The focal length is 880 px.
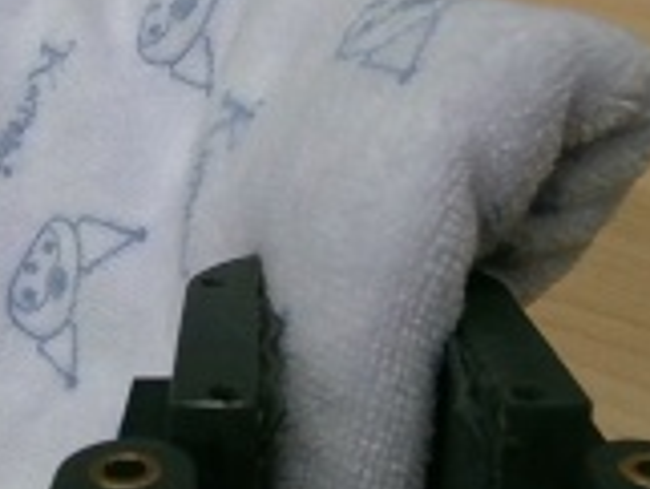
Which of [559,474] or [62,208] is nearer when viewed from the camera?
[559,474]

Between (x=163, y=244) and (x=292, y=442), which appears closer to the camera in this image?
(x=292, y=442)

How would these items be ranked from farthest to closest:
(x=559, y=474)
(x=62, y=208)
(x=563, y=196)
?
1. (x=62, y=208)
2. (x=563, y=196)
3. (x=559, y=474)

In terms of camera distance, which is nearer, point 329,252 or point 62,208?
point 329,252

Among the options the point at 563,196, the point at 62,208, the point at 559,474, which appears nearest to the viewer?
the point at 559,474

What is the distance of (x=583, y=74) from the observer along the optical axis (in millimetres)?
93

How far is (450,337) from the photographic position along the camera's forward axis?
8.7 centimetres

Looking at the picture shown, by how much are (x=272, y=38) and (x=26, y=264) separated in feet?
0.164

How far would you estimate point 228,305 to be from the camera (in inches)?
3.44

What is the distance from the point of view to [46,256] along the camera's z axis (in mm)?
130

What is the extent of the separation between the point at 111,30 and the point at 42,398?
0.070 meters

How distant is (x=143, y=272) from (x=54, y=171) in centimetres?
3.0

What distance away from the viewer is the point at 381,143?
0.091m

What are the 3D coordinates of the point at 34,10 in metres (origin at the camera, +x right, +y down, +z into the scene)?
(-0.054, -0.043, 0.160)

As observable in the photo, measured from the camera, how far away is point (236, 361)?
77 mm

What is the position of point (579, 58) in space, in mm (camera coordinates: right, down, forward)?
(26, -19, 92)

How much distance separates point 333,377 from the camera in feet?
0.280

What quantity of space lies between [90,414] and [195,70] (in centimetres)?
5.9

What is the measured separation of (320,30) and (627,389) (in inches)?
5.30

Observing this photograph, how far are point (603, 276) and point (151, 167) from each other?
142mm

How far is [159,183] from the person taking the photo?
131 millimetres

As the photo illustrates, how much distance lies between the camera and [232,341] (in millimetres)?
81

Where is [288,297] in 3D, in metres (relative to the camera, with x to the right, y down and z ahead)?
(-0.004, 0.006, 0.092)
